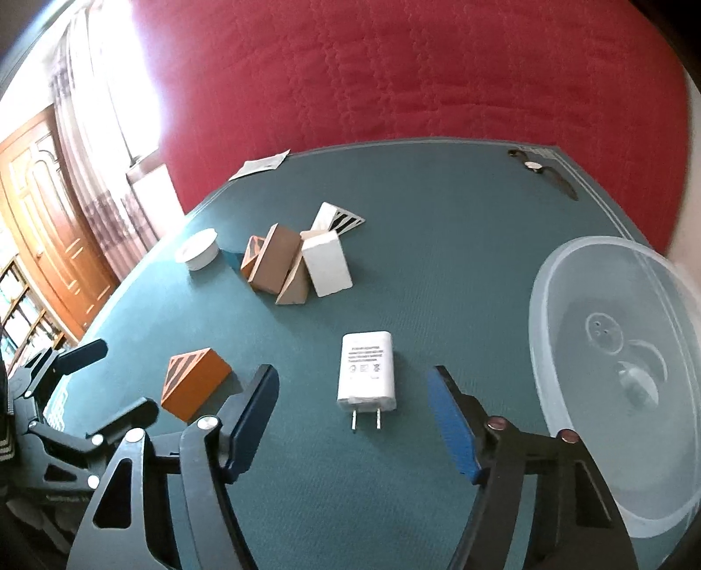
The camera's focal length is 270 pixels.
estimated depth of the white power adapter seen at (x=368, y=371): 13.8 centimetres.
sensor-to-wristwatch seen at (x=541, y=171) distance: 30.2 centimetres.
camera-to-spot at (x=493, y=504) distance: 4.2 centimetres.
the wristwatch seen at (x=541, y=171) ↔ the spot at (x=441, y=444) distance: 40.3 centimetres.
proximity winner the spot at (x=441, y=444) vs the spot at (x=557, y=398): The spot at (x=557, y=398).
the white power adapter seen at (x=368, y=371) distance from the spot at (x=421, y=76): 57.4 centimetres.
